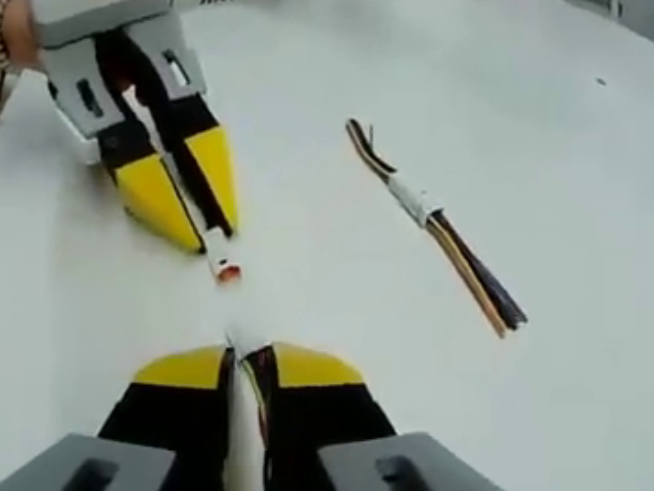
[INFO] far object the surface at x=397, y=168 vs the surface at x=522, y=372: the surface at x=397, y=168
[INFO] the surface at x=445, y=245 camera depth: 17.3 centimetres
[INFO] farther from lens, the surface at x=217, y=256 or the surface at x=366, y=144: the surface at x=366, y=144
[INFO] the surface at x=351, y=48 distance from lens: 35.4 centimetres
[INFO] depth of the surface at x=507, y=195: 20.0 centimetres
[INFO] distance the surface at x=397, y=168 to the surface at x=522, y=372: 12.9 centimetres
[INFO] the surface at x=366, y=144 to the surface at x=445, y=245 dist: 8.4 centimetres
